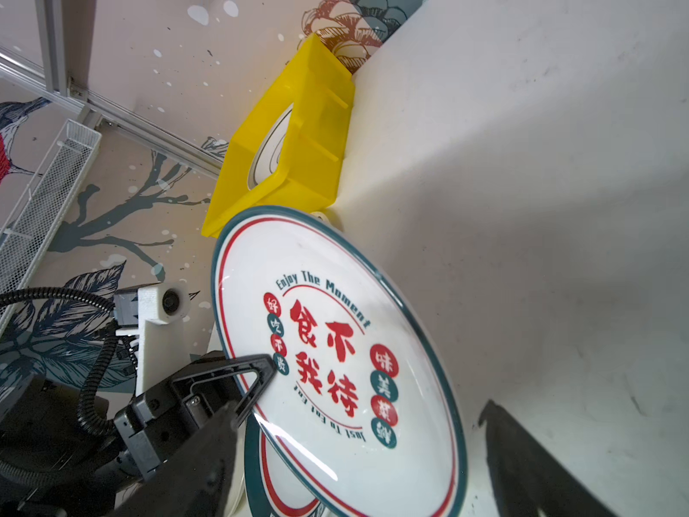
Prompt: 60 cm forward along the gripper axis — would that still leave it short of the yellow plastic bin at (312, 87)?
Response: No.

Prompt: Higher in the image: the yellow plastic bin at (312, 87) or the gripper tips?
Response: In the image, the yellow plastic bin at (312, 87) appears higher than the gripper tips.

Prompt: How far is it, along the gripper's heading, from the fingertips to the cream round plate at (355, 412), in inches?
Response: Estimated 2.1 in.

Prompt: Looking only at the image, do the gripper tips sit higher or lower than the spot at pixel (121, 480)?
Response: In the image, the gripper tips appear higher than the spot at pixel (121, 480).

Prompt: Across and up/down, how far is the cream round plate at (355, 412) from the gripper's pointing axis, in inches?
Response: You'd move 0.1 in to the left and 2.7 in down.

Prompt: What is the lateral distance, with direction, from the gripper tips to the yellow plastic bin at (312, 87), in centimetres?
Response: 6.4 cm to the left, approximately.

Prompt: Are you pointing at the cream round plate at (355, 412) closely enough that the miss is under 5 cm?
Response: No.

